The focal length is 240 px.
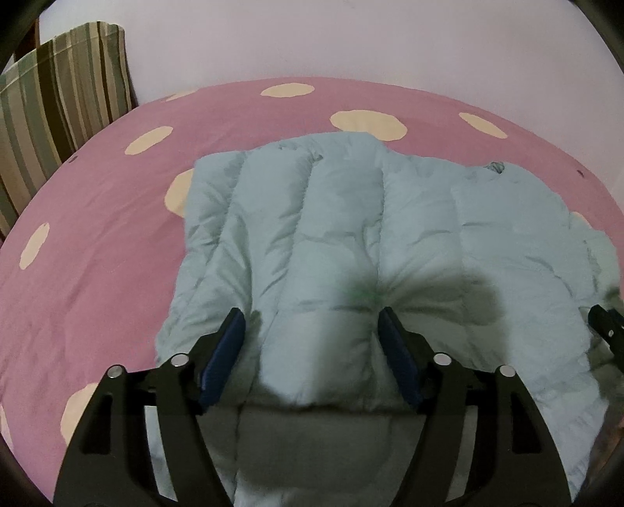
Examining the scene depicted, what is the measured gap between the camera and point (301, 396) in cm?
8.7

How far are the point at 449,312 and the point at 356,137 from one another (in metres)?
0.181

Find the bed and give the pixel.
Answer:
(98,254)

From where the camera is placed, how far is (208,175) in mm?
171

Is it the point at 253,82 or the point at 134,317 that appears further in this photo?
the point at 253,82

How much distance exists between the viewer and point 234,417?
0.085m

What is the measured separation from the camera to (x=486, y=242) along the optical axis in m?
0.129

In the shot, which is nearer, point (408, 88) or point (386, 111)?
point (386, 111)

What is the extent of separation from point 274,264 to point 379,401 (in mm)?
89

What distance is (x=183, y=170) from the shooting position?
0.780 feet

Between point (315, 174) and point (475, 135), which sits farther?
point (475, 135)

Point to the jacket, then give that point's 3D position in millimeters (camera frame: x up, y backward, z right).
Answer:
[351,234], at (9, -134, 23)

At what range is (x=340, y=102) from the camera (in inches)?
13.88

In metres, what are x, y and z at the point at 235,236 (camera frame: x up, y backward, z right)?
(0.009, -0.145, -0.047)

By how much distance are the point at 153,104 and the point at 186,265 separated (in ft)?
2.413

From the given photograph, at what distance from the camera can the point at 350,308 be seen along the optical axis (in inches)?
4.34

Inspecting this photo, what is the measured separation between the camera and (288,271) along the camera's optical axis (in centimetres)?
12.7

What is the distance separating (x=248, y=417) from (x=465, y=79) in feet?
2.303

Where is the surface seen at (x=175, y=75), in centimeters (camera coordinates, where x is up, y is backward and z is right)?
(56.4, -52.1, -43.6)
